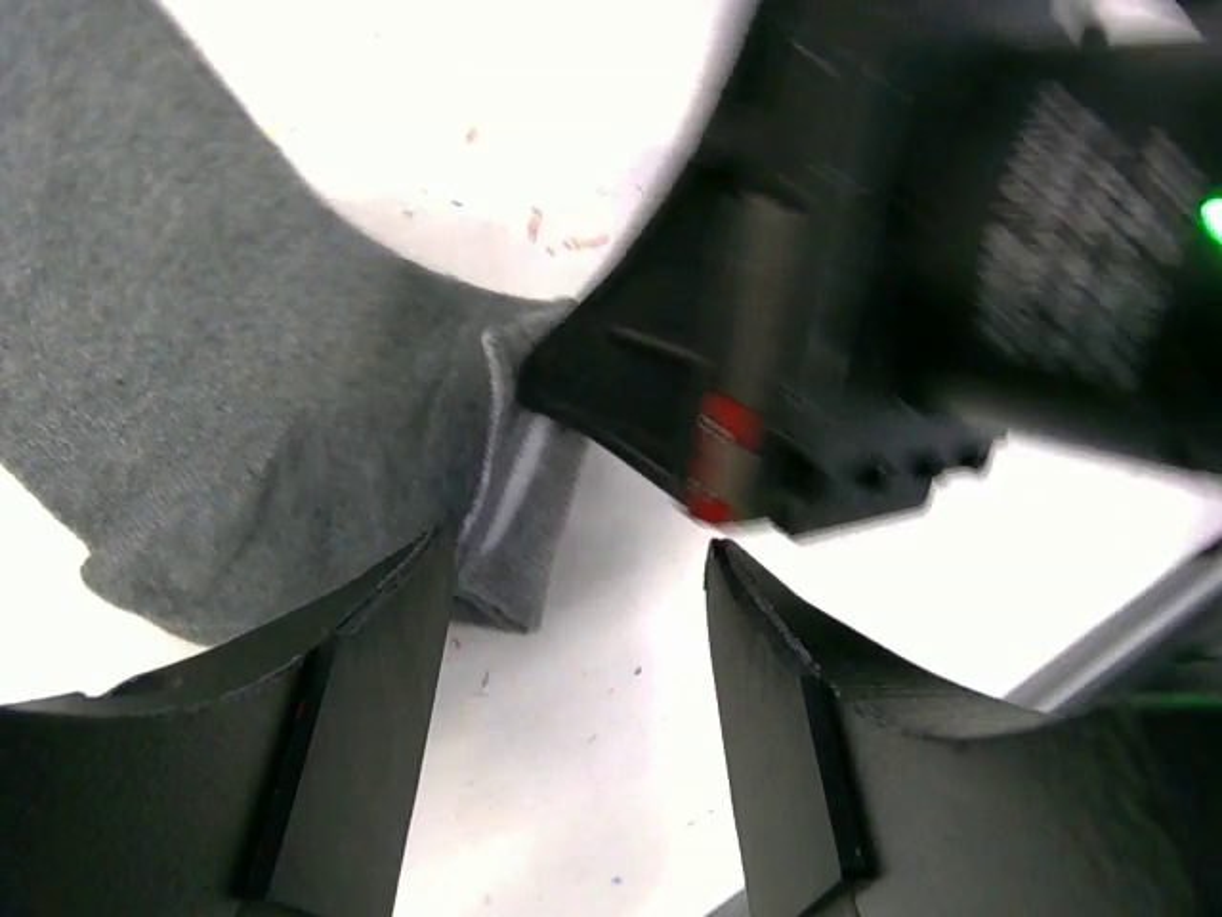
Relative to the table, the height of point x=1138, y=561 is 0 mm.
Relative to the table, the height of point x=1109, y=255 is 146 mm.
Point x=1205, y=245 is 154 mm above the table.
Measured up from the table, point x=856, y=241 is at 120 mm.
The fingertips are 61 mm off the table.
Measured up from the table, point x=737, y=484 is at 105 mm.
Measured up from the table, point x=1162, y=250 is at 151 mm.
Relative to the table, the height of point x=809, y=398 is 115 mm.
